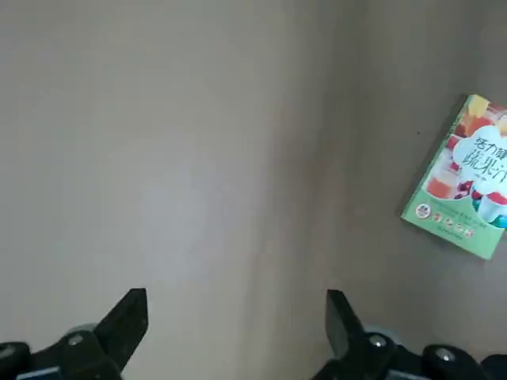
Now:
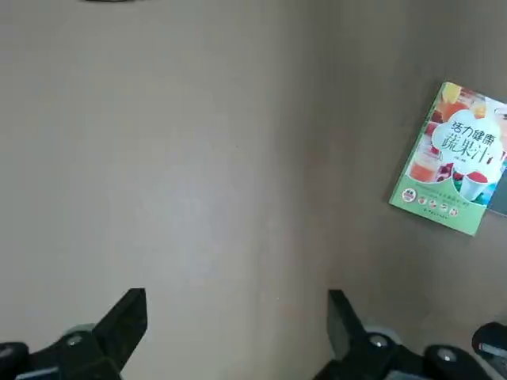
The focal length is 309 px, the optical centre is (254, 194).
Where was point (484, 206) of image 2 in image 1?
[501, 229]
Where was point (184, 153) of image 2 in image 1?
[189, 146]
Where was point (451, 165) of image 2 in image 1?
[470, 182]
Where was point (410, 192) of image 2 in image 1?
[425, 208]
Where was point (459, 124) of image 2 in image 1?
[482, 140]
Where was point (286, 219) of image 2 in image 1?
[291, 225]
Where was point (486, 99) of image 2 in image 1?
out of view
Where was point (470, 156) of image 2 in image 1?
[491, 175]
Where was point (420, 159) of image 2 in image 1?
[438, 173]
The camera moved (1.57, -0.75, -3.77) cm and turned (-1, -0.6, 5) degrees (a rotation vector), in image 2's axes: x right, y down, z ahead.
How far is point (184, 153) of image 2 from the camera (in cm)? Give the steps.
Same point in image 1: (189, 146)
Lens distortion: small
With the camera's turn undone = (189, 146) rotated by (1, 0.6, -5) degrees = (188, 146)
Disparity in y = 146 - 153 = -7 px, too small to triangulate
Depth ≈ 56.5 cm
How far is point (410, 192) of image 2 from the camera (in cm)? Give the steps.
Same point in image 1: (425, 208)
Lens distortion: small
With the camera's turn undone = (425, 208) rotated by (1, 0.6, -5) degrees = (430, 187)
Disparity in x = 430 - 410 = 20 px
Pixels from centre = 430 - 254 = 176 px
Depth = (focal length × move right - pixels from centre × move ahead) / disparity = (309 × 1.57 - 176 × (-3.77)) / 20 = (485.13 - (-663.52)) / 20 = 1148.65 / 20 = 57.4 cm
